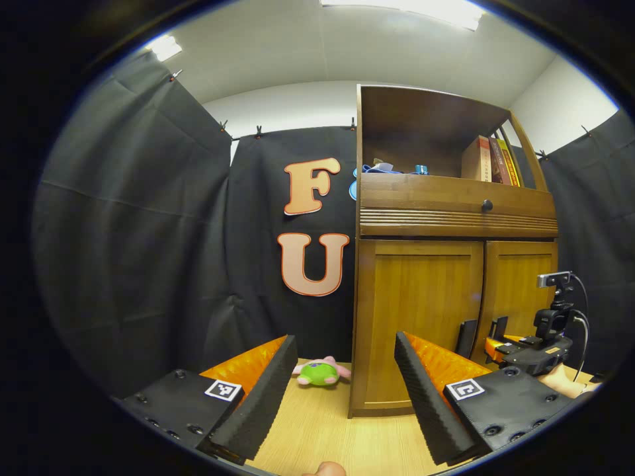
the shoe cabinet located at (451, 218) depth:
36.8 centimeters
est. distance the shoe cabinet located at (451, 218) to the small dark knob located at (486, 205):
9.2 centimeters
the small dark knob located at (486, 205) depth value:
33.6 centimeters
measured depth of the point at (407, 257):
38.9 centimeters
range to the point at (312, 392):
56.2 centimeters
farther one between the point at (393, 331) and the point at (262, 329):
the point at (262, 329)
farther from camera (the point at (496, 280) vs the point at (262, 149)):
the point at (262, 149)
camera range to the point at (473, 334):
30.7 centimeters
